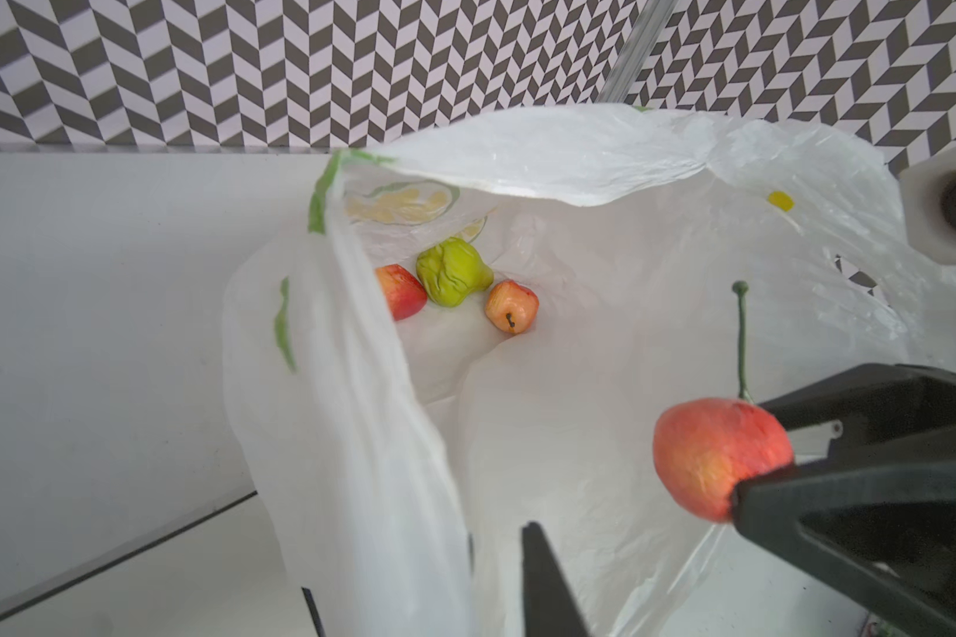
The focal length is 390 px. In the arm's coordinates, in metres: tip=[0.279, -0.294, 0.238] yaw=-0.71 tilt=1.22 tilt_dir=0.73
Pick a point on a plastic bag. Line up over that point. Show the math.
Plastic bag: pixel (553, 153)
Spot straight below the gripper: below the picture
Error right in the picture ≈ 0.008 m
Error up in the picture ≈ 0.094 m
Picture right, in the arm's axes = (cos(yaw), sin(yaw)) = (cos(-0.71), sin(-0.71)) = (0.758, -0.652)
Picture up, in the arm's axes = (-sin(yaw), cos(yaw)) = (0.652, 0.758)
Move = error right × picture right + error up × picture up = 0.008 × (0.758, -0.652) + 0.094 × (0.652, 0.758) = (0.067, 0.066) m
New position = tip + move = (0.279, -0.294) + (0.067, 0.066) = (0.346, -0.228) m
Distance to move = √(0.067² + 0.066²) = 0.094 m
Lined up before the move (within 0.02 m)? 0.094 ≥ 0.02, so no
